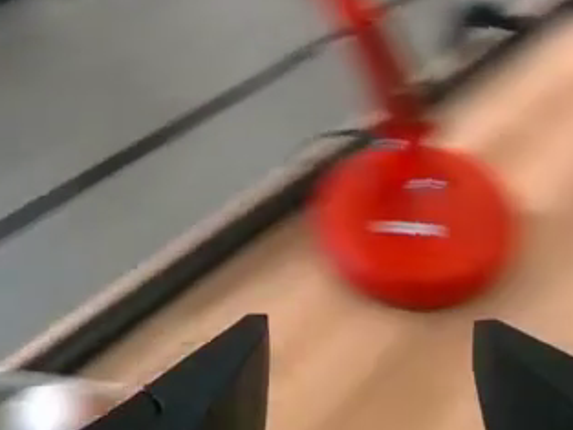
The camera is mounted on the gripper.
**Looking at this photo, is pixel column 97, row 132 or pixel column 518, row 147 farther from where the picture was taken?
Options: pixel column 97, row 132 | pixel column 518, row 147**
pixel column 97, row 132

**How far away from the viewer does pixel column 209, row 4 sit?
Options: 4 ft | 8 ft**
8 ft

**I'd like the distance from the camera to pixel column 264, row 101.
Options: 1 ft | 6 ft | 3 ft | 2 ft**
6 ft

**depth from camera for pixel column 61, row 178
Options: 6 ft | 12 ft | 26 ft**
6 ft

